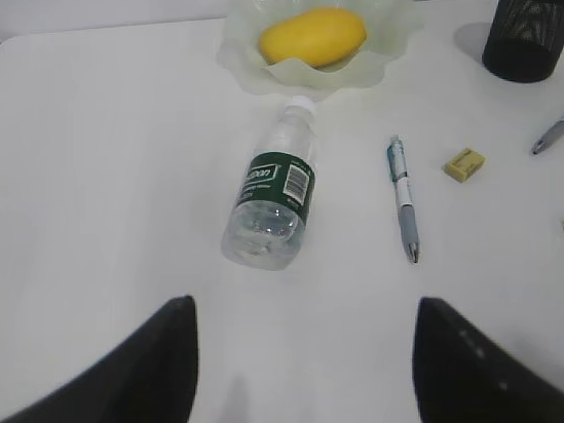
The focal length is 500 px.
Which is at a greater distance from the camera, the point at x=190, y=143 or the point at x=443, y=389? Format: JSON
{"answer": "point at x=190, y=143"}
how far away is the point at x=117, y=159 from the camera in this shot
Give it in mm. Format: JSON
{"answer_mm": 488}
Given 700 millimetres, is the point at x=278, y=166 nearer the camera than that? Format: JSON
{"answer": true}
